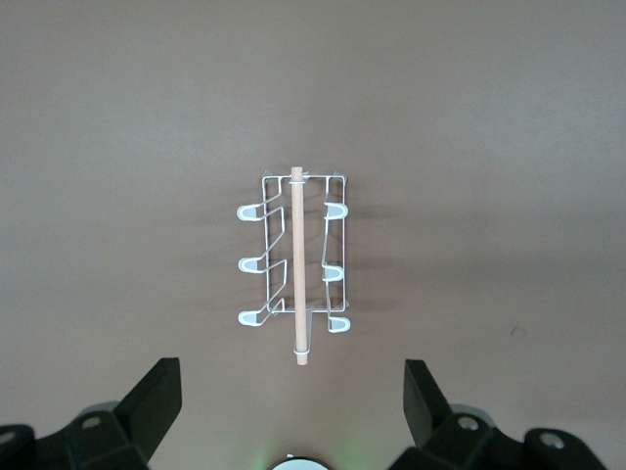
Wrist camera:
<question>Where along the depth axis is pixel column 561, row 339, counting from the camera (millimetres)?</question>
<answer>659 mm</answer>
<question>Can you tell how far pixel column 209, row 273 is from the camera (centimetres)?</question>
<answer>65.2 cm</answer>
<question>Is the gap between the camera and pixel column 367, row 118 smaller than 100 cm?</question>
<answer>yes</answer>
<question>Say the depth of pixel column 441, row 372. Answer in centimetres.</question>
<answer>67.6 cm</answer>
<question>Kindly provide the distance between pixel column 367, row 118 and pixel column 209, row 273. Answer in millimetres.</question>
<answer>367 mm</answer>
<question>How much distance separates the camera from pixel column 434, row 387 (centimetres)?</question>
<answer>12.6 cm</answer>
